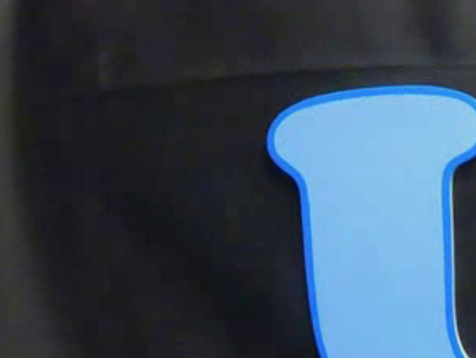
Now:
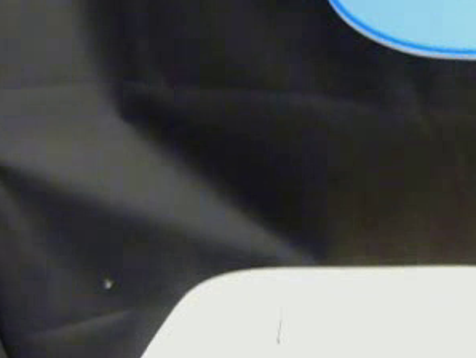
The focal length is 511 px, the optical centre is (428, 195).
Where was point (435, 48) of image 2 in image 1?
out of view
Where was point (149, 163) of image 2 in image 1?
out of view
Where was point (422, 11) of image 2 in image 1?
out of view
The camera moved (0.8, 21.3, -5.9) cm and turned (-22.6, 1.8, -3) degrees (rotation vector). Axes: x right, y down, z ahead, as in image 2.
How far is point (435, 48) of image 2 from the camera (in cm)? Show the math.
Match in image 1: out of view, so can't triangulate
Depth ~ 44.8 cm
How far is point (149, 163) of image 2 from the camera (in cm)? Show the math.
Match in image 1: out of view, so can't triangulate
Depth ~ 57.7 cm
